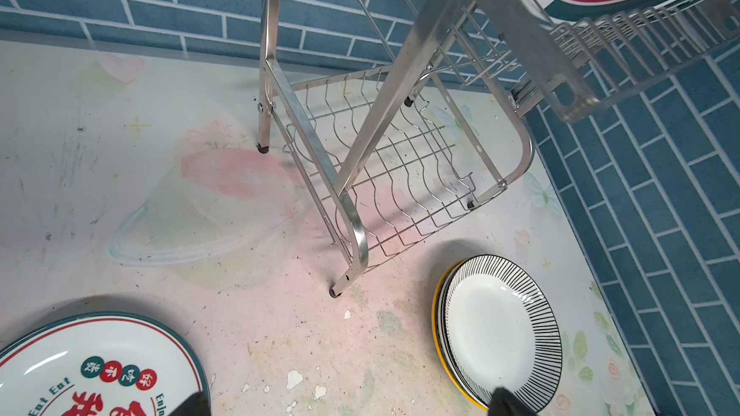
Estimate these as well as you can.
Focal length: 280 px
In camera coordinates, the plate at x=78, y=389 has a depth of 27 centimetres.
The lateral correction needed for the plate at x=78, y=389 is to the left.
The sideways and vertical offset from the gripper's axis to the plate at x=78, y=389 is 26 centimetres left and 16 centimetres down.
